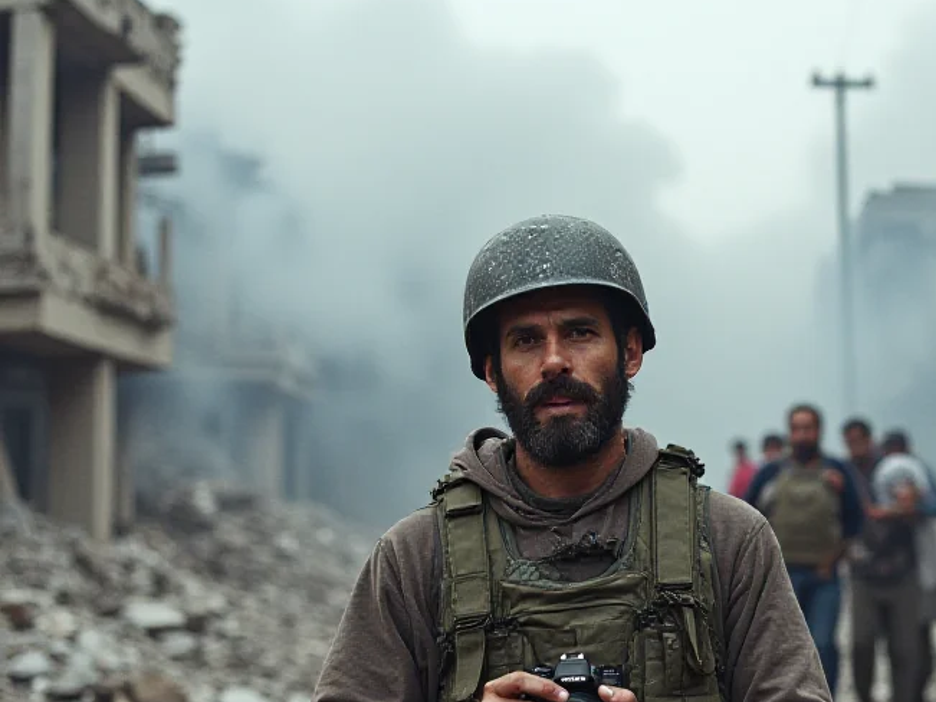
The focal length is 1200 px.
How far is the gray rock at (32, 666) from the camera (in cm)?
693.4
